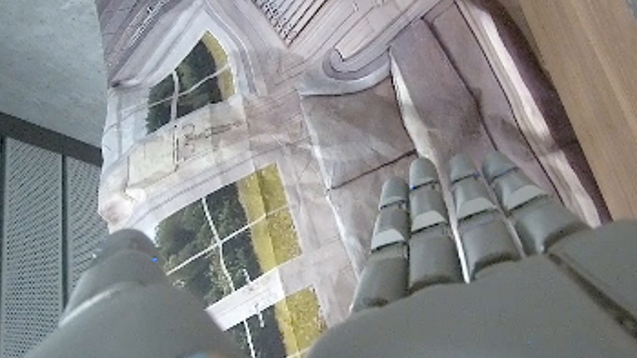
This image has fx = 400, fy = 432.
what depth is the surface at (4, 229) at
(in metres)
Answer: 1.452 m
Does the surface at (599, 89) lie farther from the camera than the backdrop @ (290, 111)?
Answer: no
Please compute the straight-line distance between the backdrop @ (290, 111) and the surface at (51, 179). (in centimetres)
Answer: 126.7 cm
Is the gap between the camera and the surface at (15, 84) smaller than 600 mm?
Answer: no
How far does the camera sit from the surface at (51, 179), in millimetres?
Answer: 1631 mm
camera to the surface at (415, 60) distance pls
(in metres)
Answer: 0.657 m
